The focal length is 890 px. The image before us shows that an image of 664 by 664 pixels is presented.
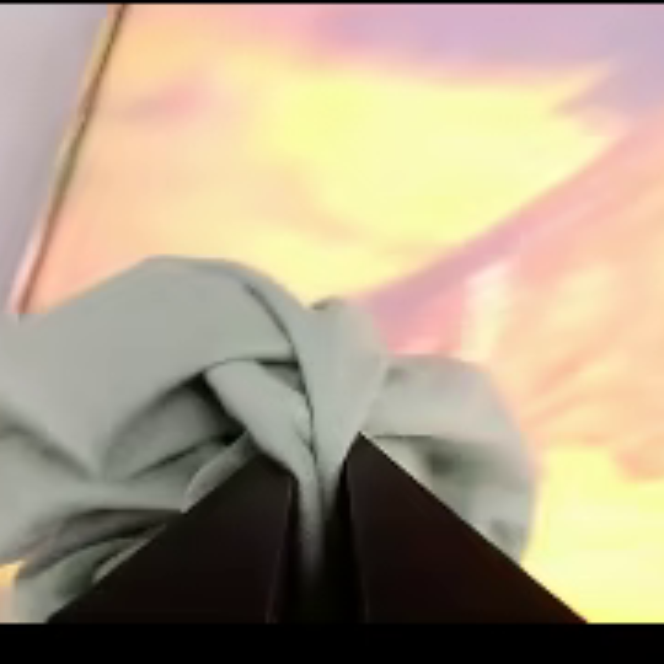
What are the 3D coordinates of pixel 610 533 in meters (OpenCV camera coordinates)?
(0.122, 0.088, 0.390)

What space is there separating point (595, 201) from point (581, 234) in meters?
0.02

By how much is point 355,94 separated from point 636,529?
10.01 inches

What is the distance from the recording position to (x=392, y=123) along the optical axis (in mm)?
455

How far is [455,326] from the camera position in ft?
1.39

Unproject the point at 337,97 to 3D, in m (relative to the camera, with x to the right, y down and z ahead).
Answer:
(0.003, -0.124, 0.467)

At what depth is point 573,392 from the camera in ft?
1.32

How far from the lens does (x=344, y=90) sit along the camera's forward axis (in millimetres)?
466

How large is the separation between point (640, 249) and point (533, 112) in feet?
0.28

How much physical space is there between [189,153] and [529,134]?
182 millimetres

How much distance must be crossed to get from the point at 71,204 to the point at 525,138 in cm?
25.3

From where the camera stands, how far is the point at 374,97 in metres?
0.46

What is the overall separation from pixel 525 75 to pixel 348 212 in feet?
0.36

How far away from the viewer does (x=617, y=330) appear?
1.323ft

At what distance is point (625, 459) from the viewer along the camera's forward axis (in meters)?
0.39

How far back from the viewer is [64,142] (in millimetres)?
511

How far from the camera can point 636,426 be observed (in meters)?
0.39

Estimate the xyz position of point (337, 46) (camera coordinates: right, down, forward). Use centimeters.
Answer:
(0.3, -15.3, 47.3)
